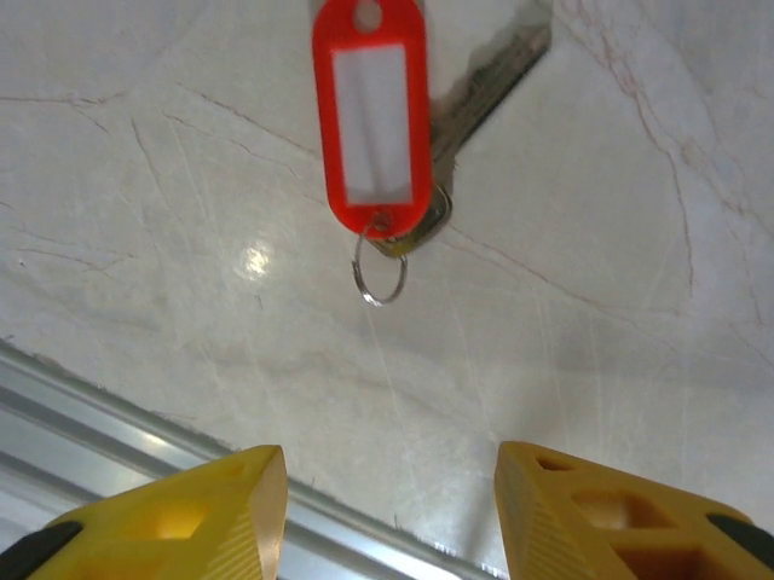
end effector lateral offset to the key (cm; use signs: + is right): 2
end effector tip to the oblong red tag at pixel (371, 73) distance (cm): 8
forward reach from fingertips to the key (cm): 3
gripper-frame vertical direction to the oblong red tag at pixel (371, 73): up
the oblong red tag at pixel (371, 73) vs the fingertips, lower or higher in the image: higher
